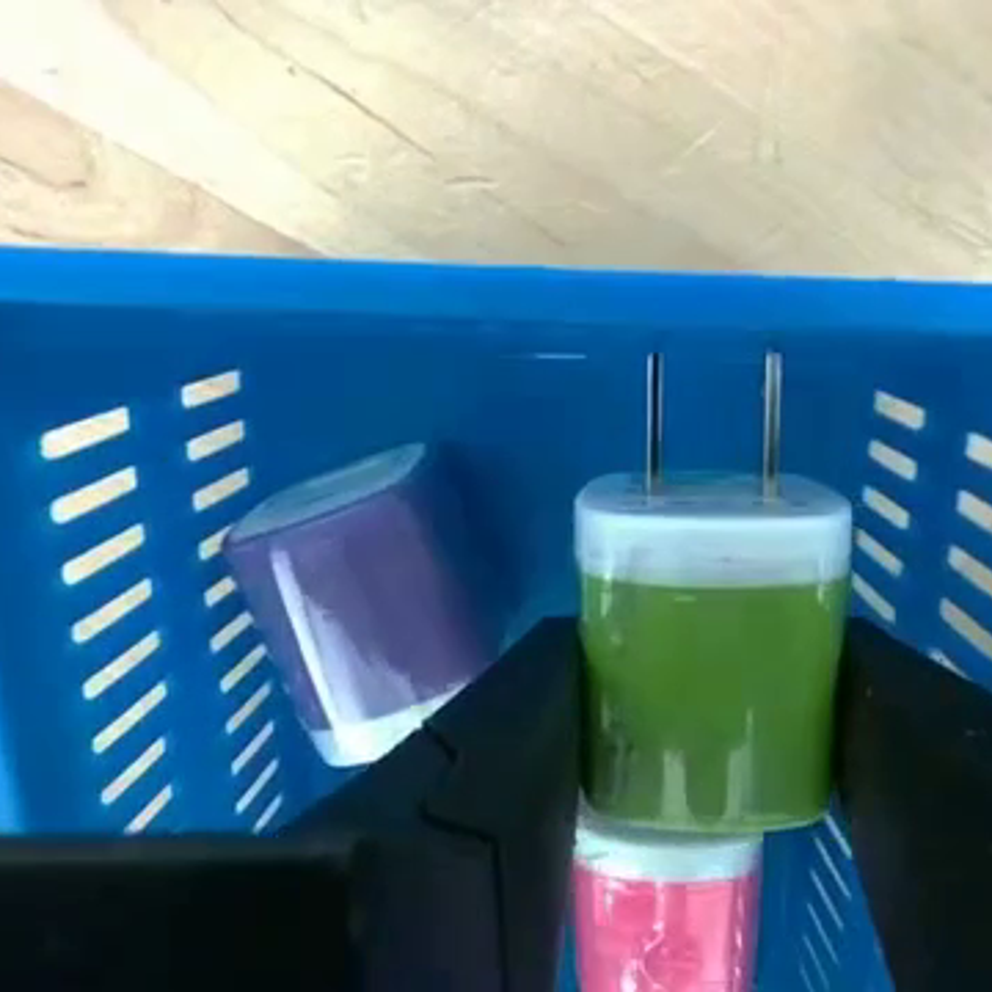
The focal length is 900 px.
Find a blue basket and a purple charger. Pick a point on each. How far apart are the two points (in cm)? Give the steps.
Blue basket: pixel (128, 387), depth ≈ 10.6 cm
Purple charger: pixel (337, 552), depth ≈ 10.6 cm
Offset in the image plane ≈ 3.2 cm
Depth offset = 10.6 - 10.6 = 0.0 cm
Distance = sqrt(offset in the image plane^2 + depth offset^2) = sqrt(3.2^2 + 0.0^2) = 3.2 cm
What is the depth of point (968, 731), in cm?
7.4
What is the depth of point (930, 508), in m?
0.12
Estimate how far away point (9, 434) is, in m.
0.09
